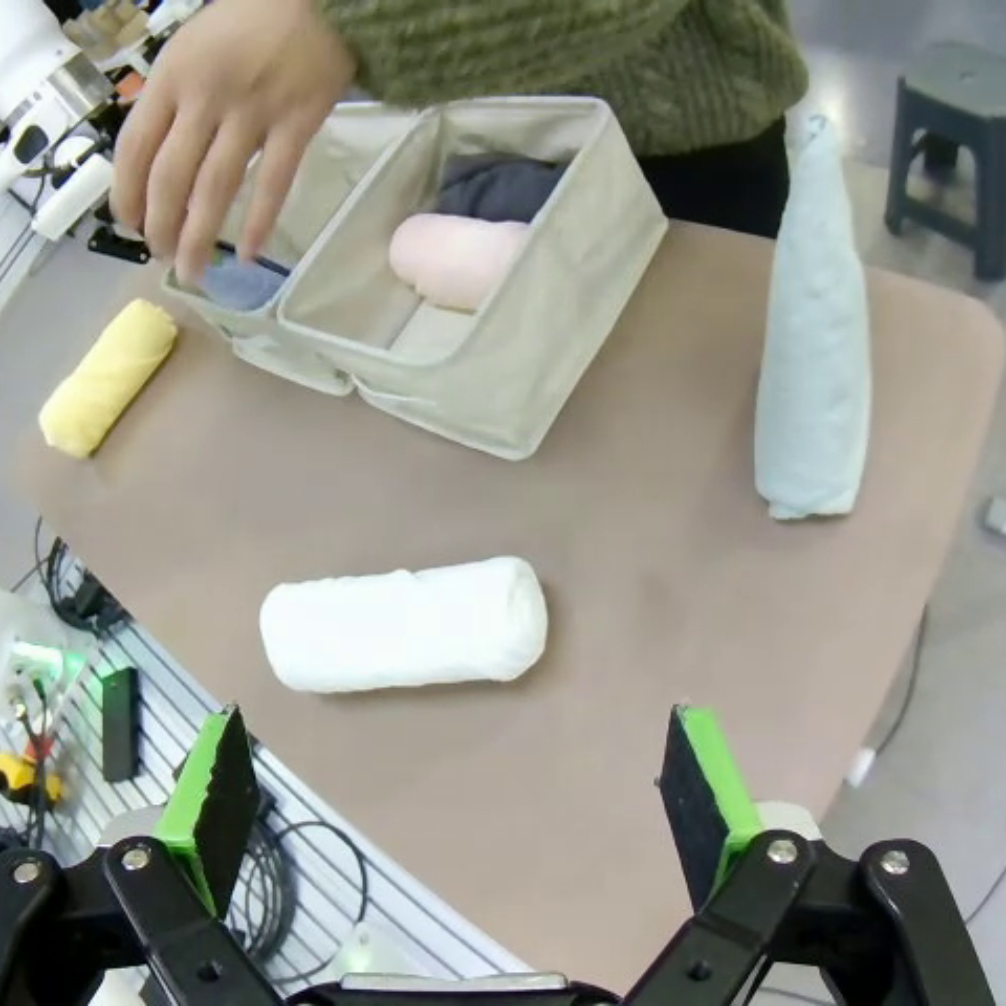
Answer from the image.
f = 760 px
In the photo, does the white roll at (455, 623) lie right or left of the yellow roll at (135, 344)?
right
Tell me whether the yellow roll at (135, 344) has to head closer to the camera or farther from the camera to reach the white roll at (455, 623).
closer
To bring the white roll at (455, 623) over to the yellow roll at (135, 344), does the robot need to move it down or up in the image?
up
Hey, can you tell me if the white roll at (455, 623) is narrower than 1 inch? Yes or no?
No.
